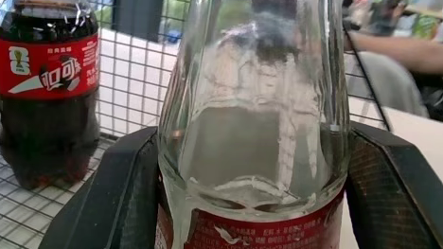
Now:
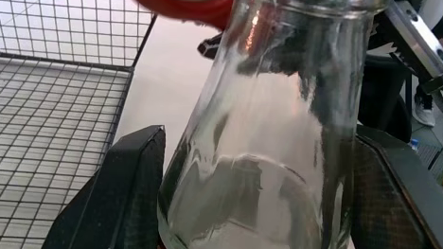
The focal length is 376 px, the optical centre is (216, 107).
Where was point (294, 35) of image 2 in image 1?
moved
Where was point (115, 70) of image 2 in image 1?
hidden
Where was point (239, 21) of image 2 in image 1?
moved
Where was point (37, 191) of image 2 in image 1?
out of view
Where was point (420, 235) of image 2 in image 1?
on the gripper
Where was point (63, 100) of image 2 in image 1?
out of view
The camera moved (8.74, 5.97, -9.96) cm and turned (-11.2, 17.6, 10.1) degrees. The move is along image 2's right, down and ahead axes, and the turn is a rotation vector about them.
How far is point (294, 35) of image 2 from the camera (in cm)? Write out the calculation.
Same point in image 1: it moved, so can't triangulate
Estimated depth ~ 7.3 cm
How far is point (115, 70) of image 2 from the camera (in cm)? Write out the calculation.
Same point in image 1: hidden, so can't triangulate
Estimated depth ~ 38.3 cm
